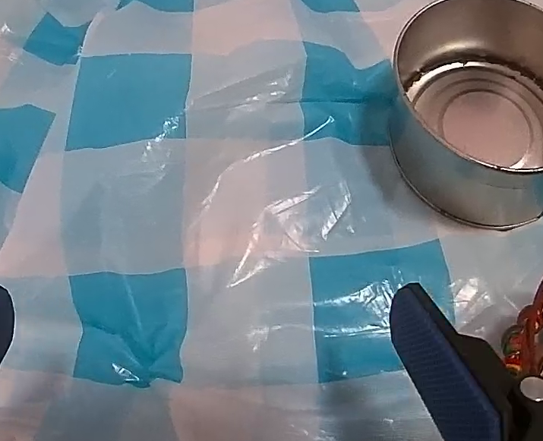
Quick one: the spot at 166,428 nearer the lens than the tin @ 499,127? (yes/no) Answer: yes
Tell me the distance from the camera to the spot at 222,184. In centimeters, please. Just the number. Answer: 20.5
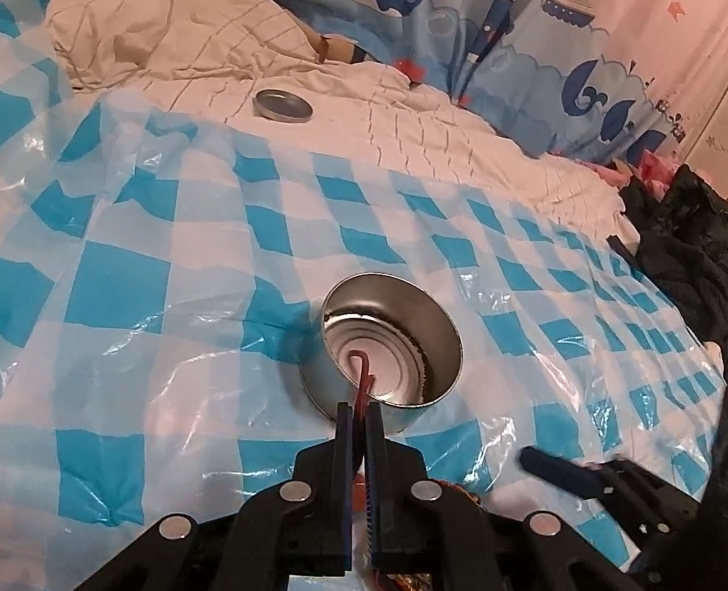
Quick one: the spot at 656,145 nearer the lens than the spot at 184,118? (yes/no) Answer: no
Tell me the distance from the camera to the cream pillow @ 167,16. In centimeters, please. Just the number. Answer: 50.8
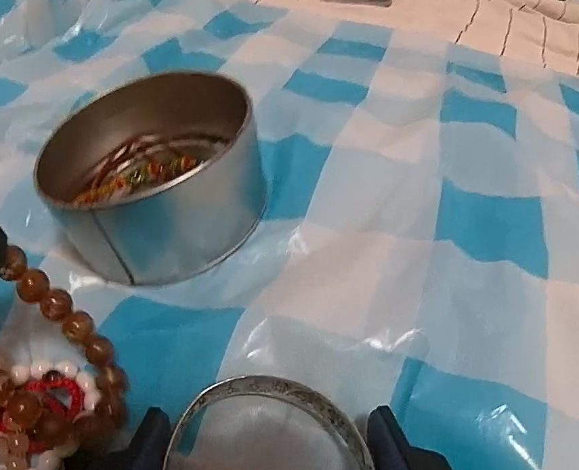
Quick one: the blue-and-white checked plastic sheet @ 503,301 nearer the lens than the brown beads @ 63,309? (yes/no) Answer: no
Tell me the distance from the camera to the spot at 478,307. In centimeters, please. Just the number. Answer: 14.3
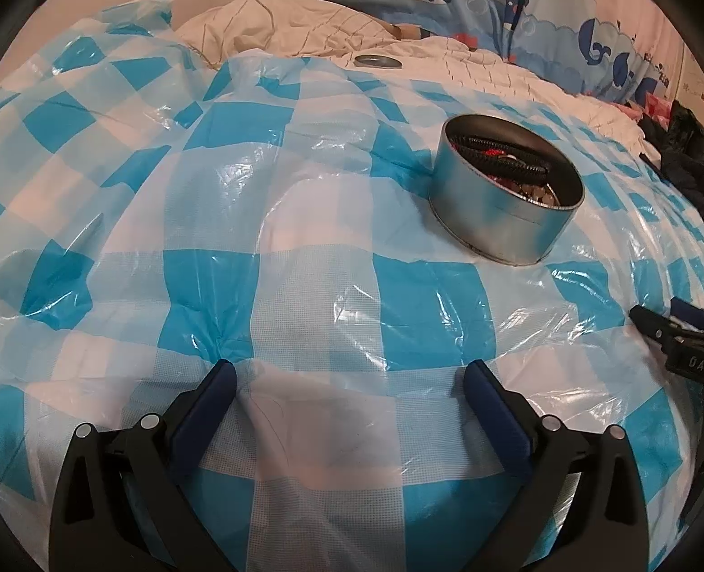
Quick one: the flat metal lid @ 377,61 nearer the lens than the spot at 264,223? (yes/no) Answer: no
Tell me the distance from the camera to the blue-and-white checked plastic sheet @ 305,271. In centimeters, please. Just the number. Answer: 12.1
